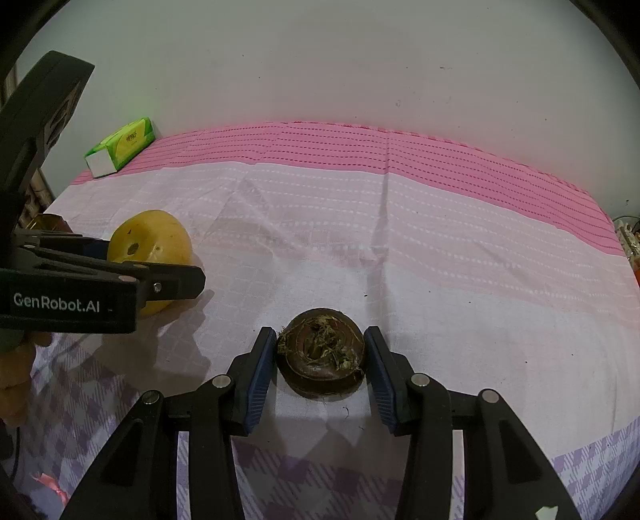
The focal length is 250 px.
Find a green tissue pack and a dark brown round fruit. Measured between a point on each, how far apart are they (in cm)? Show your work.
Green tissue pack: pixel (127, 141), depth ~ 31.1 cm
Dark brown round fruit: pixel (321, 347), depth ~ 10.1 cm
Difference in the image plane ~ 45.7 cm
Depth difference = 31.1 - 10.1 = 21.0 cm
Total distance = sqrt(difference in the image plane**2 + depth difference**2) = sqrt(45.7**2 + 21.0**2) = 50.3 cm
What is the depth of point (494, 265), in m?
0.155
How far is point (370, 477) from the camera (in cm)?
8.0
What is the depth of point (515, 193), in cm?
22.5
